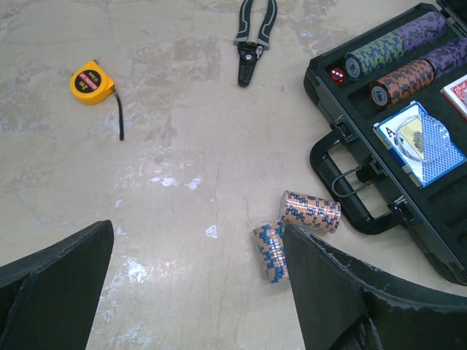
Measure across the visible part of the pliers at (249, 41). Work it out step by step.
Actual size ≈ 5.3 cm
Edge pixels: (235, 39), (269, 45)
Size in the image = √((269 − 235)² + (45 − 39)²) = 35 px
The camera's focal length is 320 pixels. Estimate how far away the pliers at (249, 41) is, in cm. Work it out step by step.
Depth = focal length × actual size ÷ size in the image = 320 × 5.3 ÷ 35 = 48.5 cm
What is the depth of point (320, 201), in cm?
38.5
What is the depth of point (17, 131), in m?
0.469
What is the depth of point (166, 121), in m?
0.463
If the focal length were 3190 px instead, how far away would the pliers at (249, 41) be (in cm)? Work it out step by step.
Depth = focal length × actual size ÷ size in the image = 3190 × 5.3 ÷ 35 = 483.1 cm
